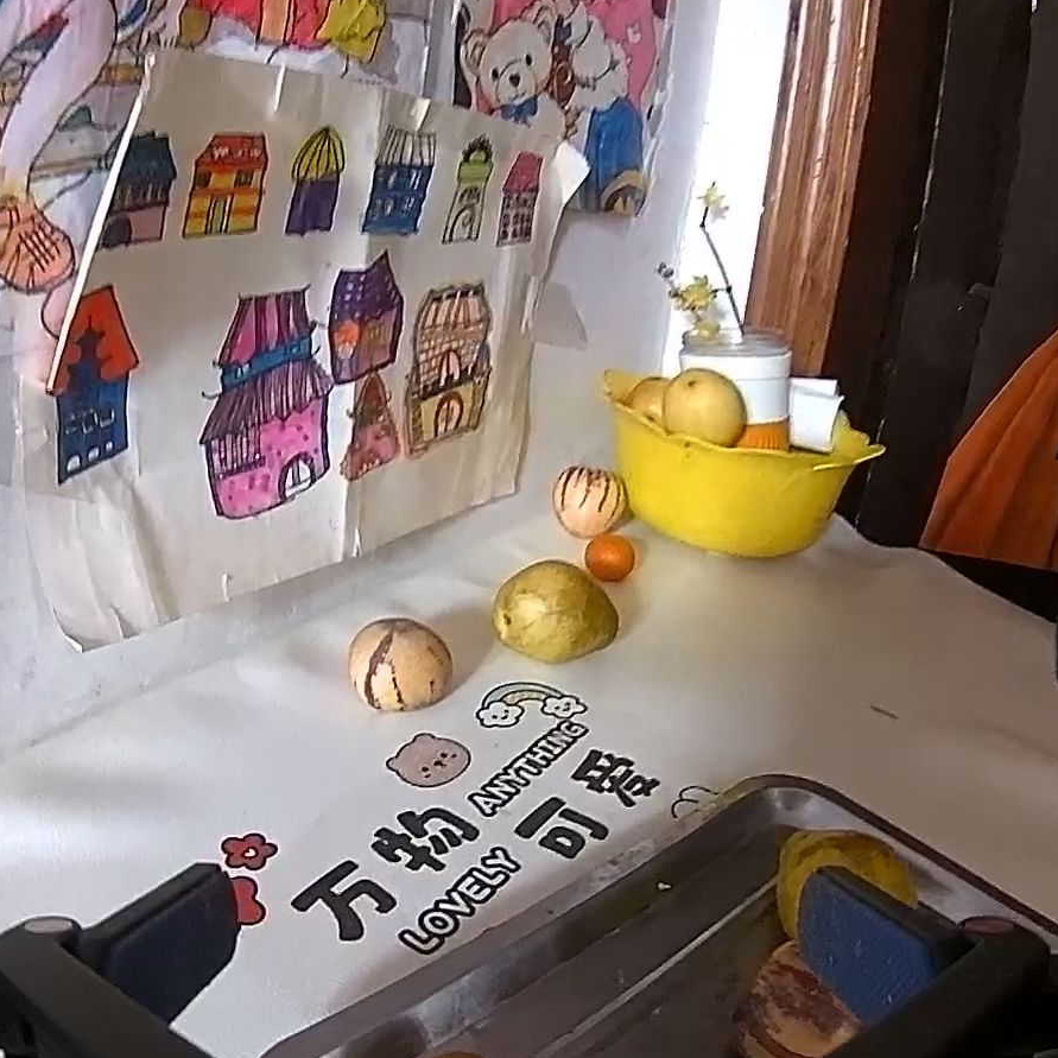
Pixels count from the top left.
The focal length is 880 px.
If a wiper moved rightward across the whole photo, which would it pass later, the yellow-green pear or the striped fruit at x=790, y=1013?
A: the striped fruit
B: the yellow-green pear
A
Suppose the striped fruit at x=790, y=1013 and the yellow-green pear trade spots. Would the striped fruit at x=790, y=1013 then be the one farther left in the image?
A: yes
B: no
A
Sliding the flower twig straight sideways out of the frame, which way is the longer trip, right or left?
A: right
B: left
B
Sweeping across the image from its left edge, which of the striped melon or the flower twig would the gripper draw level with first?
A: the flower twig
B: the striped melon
B
